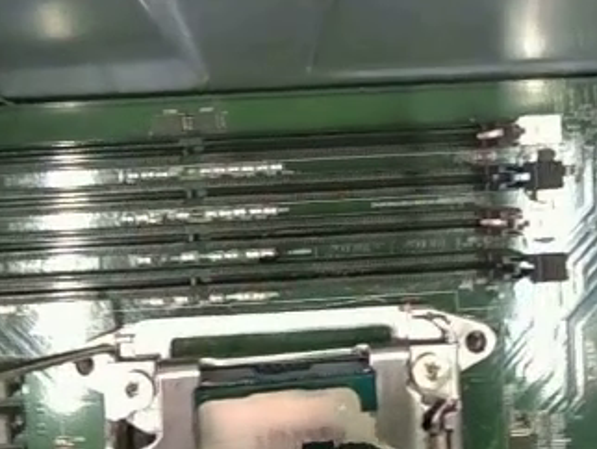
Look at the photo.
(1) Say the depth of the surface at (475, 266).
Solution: approx. 17.8 cm
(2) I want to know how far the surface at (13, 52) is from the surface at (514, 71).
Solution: approx. 10.8 cm
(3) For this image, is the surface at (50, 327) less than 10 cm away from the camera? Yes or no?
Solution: no
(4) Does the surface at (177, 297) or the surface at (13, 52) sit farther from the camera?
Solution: the surface at (177, 297)
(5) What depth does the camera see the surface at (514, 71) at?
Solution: approx. 16.8 cm
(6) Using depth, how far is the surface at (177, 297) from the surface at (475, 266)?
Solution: approx. 7.2 cm
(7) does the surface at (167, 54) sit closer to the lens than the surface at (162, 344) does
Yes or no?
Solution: yes
